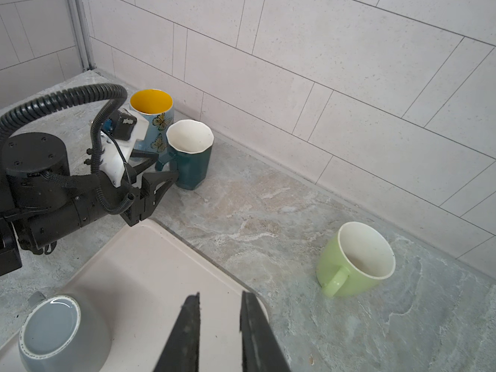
If the gripper moved sideways into the teal mug at (189, 133), which side of the gripper, left or right, would lead into the contact, as the camera sees it? -> left
Moving a pointer leftward across the image, is the teal mug at (189, 133) reached after the light green mug at (363, 254)? -> yes
Suppose the wrist-camera picture is spun 180 degrees. Of the light green mug at (363, 254) or the teal mug at (189, 133), which ends up closer to the image's bottom? -> the teal mug
Would a small leftward shift of the gripper, as seen by the wrist camera, take it away from or toward the light green mug at (363, 254)? -> away from
